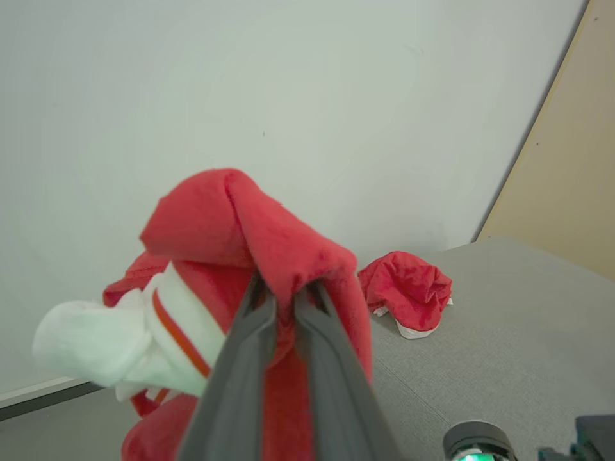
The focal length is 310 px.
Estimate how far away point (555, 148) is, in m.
1.307
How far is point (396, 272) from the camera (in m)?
0.570
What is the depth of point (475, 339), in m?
0.538
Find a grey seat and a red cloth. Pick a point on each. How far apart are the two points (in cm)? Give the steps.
Grey seat: pixel (534, 357), depth: about 51.3 cm
Red cloth: pixel (406, 285), depth: about 55.8 cm
Gap in the image plane: about 23.7 cm
Depth gap = 55.8 - 51.3 = 4.5 cm
Total distance = sqrt(gap in the image plane^2 + depth gap^2) = sqrt(23.7^2 + 4.5^2) = 24.1 cm
